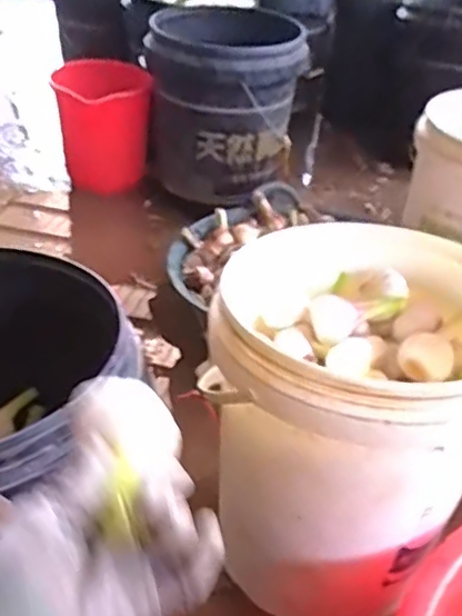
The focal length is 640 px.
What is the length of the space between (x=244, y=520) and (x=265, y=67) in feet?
3.48

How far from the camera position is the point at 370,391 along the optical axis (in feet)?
1.76

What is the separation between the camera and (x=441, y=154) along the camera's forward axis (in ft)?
4.20

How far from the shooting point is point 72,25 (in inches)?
74.47

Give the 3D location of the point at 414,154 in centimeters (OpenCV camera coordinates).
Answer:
(34.4, -27.3, 132.4)

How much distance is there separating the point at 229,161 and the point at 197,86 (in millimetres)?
161

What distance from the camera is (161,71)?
153.1cm

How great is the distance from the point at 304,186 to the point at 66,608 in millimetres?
1787

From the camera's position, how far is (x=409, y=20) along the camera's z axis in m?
1.79

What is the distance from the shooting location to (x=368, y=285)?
30.28 inches

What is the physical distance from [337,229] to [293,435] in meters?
0.27

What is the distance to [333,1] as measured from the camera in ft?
6.81

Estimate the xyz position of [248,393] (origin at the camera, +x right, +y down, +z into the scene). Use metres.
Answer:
(0.015, 0.079, 0.579)

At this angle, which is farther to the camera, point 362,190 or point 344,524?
point 362,190

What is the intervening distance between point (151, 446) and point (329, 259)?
0.44 metres

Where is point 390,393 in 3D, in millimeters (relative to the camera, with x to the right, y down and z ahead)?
(132, 73, 536)

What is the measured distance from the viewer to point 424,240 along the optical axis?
2.505 feet

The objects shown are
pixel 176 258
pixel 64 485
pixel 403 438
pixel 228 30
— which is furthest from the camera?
pixel 228 30

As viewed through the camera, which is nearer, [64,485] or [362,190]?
[64,485]

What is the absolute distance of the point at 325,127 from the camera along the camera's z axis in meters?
2.22

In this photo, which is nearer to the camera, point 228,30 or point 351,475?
point 351,475

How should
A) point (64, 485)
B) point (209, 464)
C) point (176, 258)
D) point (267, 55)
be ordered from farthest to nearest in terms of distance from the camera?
point (267, 55) → point (176, 258) → point (209, 464) → point (64, 485)

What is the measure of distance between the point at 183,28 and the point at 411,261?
104.3 centimetres
